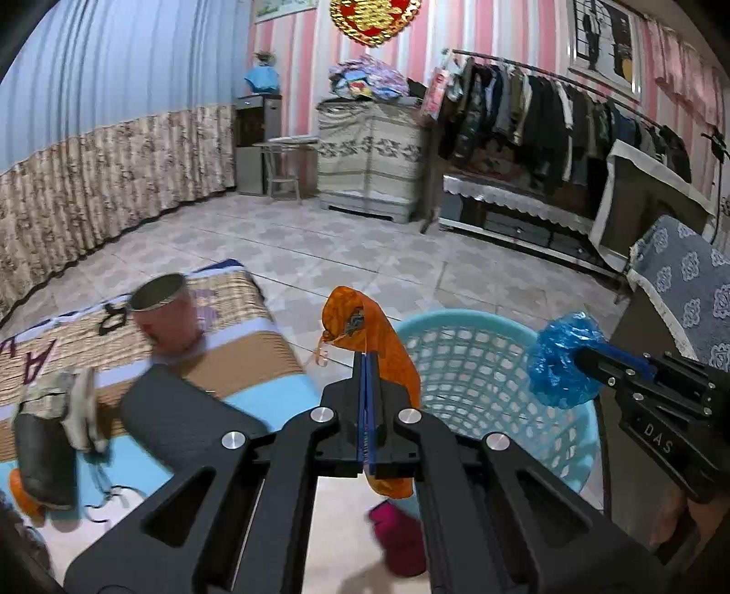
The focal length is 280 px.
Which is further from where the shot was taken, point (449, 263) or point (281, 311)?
point (449, 263)

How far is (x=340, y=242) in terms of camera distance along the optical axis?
65.91 inches

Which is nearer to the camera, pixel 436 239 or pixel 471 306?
pixel 471 306

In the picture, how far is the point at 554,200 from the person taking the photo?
158.9cm

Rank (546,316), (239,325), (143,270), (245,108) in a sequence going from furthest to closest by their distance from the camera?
(245,108) → (143,270) → (546,316) → (239,325)

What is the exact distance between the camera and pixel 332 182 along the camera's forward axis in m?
2.037

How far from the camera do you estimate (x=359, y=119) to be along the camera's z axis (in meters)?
1.697

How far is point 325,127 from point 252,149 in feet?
3.022

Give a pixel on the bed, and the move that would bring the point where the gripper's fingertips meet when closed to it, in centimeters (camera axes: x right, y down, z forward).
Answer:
(256, 366), offset (-10.7, 4.0, 12.7)

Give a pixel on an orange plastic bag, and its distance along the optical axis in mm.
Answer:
(365, 329), 137 mm

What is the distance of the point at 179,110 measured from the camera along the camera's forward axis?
171.9 cm

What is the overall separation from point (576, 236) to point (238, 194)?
3.030 m

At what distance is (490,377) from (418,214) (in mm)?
1959

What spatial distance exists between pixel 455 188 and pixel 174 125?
2.441 metres

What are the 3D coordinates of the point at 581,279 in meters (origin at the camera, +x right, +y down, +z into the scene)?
(1.515, -0.078, 1.546)

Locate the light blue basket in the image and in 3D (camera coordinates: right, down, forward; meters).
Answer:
(479, 366), at (0.152, 0.100, 0.342)

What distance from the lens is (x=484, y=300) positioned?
1259mm

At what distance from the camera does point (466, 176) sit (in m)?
1.816

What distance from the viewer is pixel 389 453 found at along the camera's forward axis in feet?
0.218

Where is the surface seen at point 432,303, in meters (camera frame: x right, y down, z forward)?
(0.298, 0.057, 1.214)
